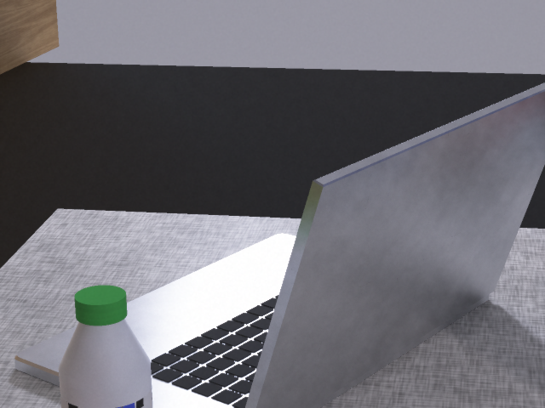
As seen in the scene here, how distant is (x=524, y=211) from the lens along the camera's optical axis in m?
1.08

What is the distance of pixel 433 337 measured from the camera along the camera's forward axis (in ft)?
3.47

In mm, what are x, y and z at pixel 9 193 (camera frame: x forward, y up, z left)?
(3884, 31, 774)

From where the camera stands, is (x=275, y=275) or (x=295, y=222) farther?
(x=295, y=222)

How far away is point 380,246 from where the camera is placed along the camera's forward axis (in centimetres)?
88.4

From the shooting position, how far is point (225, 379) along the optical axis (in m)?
0.96

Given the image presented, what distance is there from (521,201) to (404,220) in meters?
0.21

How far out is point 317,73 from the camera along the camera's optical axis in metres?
5.26

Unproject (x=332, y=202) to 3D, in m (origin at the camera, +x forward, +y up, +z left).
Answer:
(0.793, 0.001, -0.036)

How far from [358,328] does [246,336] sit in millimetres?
135

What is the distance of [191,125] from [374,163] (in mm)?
3773

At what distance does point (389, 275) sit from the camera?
92.3 cm

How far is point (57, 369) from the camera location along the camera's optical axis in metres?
0.99

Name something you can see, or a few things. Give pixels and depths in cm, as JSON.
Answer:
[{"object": "bottle", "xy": [104, 355], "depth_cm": 76.0}]

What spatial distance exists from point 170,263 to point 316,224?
0.45 metres

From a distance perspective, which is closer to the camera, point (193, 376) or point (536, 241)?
point (193, 376)

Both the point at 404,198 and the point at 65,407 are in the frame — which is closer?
the point at 65,407

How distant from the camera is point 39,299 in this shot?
3.750ft
